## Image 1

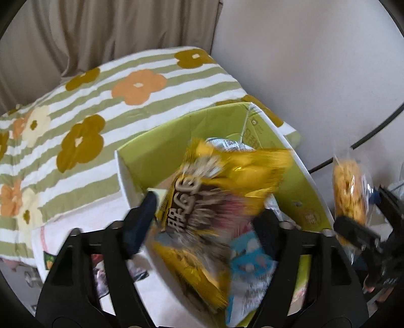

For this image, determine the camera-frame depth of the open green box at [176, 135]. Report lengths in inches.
approximately 10 inches
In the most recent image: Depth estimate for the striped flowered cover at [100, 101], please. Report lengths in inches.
approximately 25 inches
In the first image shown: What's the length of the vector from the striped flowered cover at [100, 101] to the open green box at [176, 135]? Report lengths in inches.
approximately 25 inches
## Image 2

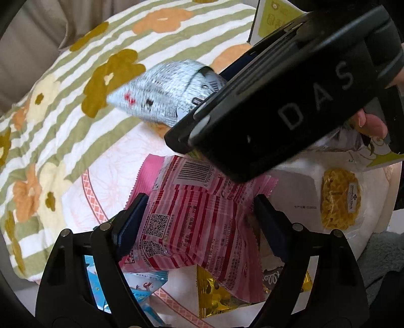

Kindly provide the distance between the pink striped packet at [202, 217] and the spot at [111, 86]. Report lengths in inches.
approximately 20 inches
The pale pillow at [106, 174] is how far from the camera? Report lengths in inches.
approximately 7 inches
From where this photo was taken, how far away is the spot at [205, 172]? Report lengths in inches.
approximately 4 inches
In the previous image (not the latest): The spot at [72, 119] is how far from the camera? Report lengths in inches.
approximately 22 inches
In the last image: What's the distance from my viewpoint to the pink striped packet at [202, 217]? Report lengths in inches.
approximately 4 inches
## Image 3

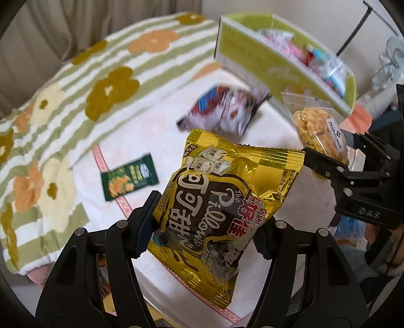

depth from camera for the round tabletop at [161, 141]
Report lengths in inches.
approximately 11 inches
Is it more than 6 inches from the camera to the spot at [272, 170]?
no
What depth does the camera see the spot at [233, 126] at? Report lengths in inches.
approximately 9 inches
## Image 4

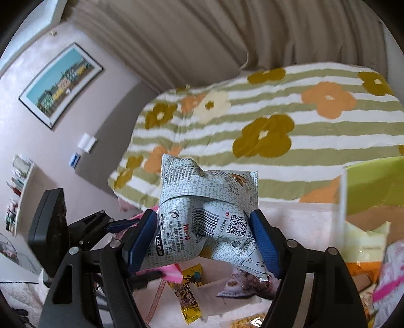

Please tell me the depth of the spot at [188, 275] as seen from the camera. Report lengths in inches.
approximately 11 inches
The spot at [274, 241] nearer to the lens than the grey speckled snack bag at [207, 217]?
yes
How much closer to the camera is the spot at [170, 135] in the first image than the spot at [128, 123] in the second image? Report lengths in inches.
5 inches
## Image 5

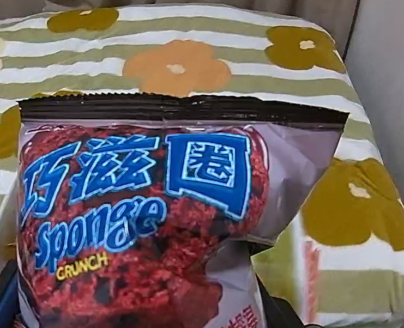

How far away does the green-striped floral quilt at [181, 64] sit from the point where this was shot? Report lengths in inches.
approximately 35 inches
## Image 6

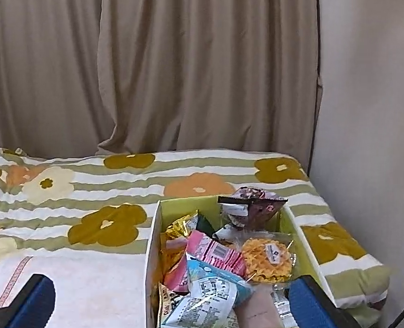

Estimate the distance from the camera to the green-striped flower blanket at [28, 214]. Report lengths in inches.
approximately 40 inches
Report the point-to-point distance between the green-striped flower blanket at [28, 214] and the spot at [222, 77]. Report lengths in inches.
approximately 45 inches
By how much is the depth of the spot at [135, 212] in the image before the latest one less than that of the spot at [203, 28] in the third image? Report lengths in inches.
26 inches
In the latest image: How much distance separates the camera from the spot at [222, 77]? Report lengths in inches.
approximately 58 inches
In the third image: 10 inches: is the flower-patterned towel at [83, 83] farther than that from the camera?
yes
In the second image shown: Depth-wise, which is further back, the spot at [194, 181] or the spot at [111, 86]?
the spot at [111, 86]
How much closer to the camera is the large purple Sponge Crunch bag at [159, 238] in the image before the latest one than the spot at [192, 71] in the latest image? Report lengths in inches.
54 inches
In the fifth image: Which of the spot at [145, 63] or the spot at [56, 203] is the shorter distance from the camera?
the spot at [56, 203]
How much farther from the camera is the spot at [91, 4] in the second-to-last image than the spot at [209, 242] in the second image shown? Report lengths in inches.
43 inches
